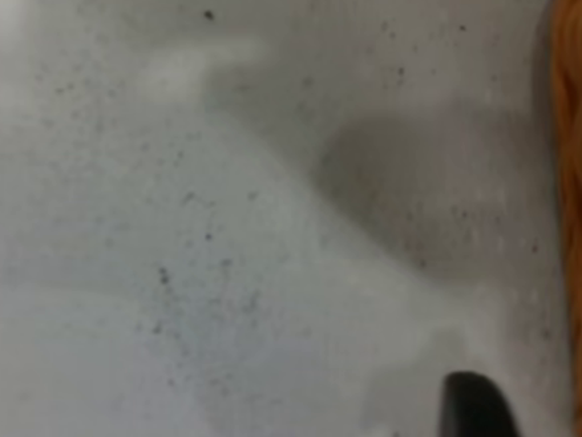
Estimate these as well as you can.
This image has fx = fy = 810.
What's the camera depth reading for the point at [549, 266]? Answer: 16.7 centimetres.
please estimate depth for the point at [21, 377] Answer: 14.2 centimetres or so.
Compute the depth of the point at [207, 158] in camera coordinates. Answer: 14.0 centimetres.
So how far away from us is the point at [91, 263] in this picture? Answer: Somewhere near 14.0 centimetres.
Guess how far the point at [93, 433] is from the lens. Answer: The camera is 14.9 centimetres from the point at [93, 433].
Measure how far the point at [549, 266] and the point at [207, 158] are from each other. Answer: Somewhere around 7.5 centimetres.
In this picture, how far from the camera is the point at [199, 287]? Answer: Its depth is about 14.7 centimetres.
